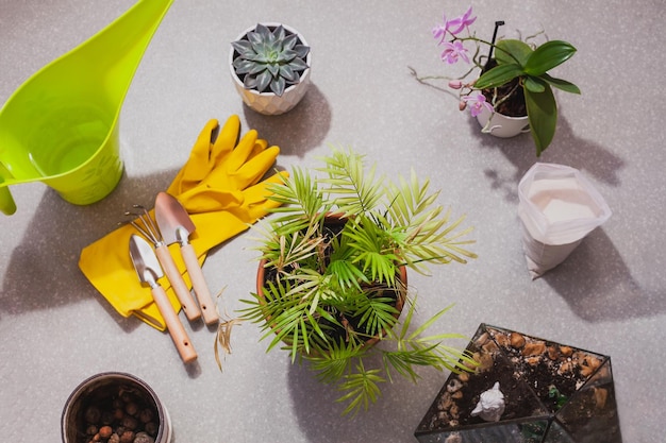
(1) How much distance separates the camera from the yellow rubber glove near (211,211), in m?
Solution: 1.62 meters
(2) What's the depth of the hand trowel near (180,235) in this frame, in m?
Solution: 1.59 meters
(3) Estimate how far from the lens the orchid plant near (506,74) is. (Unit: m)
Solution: 1.53 meters
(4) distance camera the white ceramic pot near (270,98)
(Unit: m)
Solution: 1.59 meters
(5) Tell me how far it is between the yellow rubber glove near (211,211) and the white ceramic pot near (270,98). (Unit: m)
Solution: 0.17 meters
